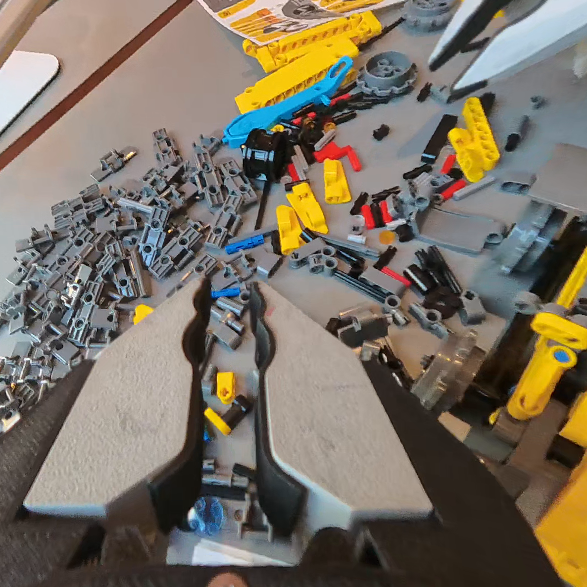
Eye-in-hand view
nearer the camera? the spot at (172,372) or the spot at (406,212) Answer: The spot at (172,372).
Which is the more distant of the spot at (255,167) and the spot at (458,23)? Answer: The spot at (255,167).
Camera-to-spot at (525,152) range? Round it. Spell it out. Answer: Twenty-six centimetres.
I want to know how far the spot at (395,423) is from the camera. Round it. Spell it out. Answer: Eight centimetres.
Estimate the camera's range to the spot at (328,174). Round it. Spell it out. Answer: Twenty-six centimetres.
